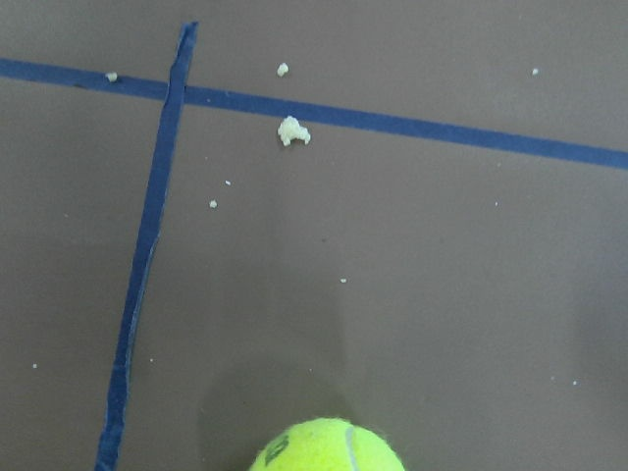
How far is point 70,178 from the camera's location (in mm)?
223

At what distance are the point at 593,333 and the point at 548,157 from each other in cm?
9.3

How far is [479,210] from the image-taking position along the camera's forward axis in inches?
9.25

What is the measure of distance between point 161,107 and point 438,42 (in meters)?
0.150

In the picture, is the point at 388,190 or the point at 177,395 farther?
the point at 388,190

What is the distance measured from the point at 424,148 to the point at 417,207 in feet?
0.104

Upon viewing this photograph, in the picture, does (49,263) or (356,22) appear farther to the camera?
(356,22)

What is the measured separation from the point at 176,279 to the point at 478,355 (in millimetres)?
153

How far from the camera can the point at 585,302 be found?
0.762 feet

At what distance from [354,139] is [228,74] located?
0.242ft

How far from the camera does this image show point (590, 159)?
0.243 m

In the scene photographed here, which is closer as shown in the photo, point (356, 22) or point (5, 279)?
point (5, 279)

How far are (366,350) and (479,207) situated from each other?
94 mm

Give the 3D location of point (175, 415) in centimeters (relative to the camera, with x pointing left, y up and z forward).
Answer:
(6.4, -8.3, 21.1)

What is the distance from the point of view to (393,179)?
23.4 cm

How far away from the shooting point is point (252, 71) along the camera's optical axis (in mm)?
237

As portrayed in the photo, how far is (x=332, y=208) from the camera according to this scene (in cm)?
23.0

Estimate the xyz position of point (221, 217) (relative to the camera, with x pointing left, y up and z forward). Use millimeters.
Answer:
(46, 10, 226)

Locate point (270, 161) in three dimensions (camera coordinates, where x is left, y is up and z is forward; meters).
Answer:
(0.022, 0.039, 0.231)

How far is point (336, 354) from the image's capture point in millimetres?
220

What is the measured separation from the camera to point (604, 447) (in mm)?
223
